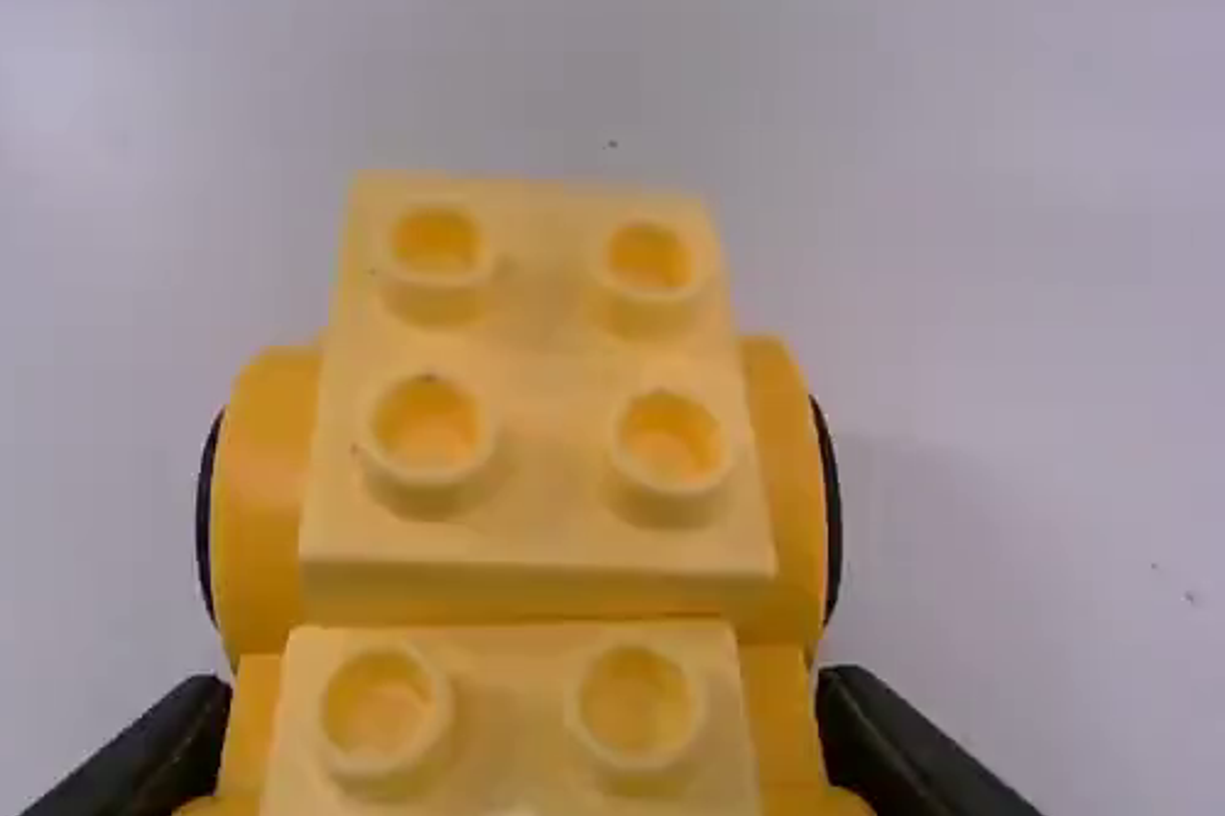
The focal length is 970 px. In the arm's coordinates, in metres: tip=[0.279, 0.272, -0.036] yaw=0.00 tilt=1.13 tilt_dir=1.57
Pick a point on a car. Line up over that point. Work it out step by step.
Car: pixel (540, 405)
Going straight down, the gripper lands at: (534, 728)
Offset right in the image ≈ 0.001 m
Offset up in the image ≈ 0.013 m
Image right, in the arm's axes = (cos(yaw), sin(yaw)) = (cos(0.00), sin(0.00)) = (1.000, 0.000)
Image up, in the arm's axes = (-sin(yaw), cos(yaw)) = (0.000, 1.000)
Move = offset right × image right + offset up × image up = 0.001 × (1.000, 0.000) + 0.013 × (0.000, 1.000) = (0.001, 0.013) m
New position = tip + move = (0.279, 0.272) + (0.001, 0.013) = (0.280, 0.285) m
Length of the move = √(0.001² + 0.013²) = 0.013 m
Lined up already (within 0.02 m)? 0.013 < 0.02, so yes
